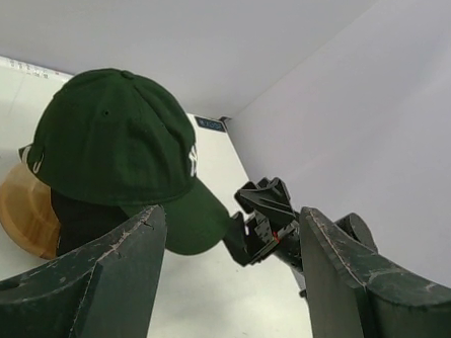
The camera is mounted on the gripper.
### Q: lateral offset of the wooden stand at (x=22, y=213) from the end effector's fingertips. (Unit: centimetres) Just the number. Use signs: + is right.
-28

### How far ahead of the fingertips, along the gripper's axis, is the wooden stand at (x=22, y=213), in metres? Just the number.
0.19

